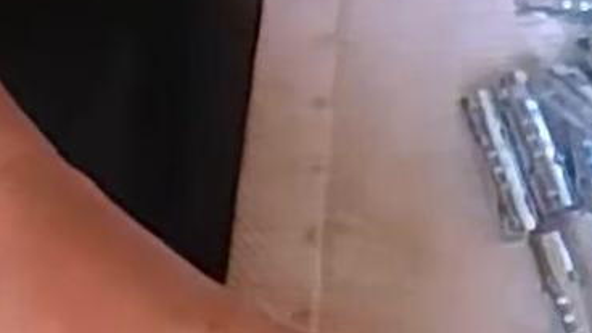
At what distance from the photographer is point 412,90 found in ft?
1.079

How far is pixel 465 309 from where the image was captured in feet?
1.021

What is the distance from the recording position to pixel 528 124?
1.040 ft

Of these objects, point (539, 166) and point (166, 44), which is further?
point (166, 44)

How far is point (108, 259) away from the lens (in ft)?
0.777

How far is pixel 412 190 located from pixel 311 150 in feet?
0.093

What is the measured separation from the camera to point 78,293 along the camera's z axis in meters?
0.233

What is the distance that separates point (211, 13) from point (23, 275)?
0.821 feet

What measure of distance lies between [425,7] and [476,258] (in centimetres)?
7.2

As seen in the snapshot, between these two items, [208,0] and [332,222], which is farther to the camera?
[208,0]

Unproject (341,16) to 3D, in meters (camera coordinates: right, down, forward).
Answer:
(0.012, -0.041, 0.343)

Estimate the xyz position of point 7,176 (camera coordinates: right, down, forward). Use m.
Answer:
(-0.055, 0.002, 0.247)

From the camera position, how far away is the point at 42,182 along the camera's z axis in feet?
0.812

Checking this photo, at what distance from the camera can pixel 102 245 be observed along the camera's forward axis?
239 mm

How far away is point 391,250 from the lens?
31.5 centimetres

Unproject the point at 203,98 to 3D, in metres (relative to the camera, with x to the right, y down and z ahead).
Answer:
(-0.036, -0.026, 0.496)

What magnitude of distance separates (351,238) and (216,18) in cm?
17.8

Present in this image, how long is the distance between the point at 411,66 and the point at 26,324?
0.140 meters

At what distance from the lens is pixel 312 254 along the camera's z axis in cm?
31.6

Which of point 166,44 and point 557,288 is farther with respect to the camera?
point 166,44

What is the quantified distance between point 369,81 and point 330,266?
0.051m
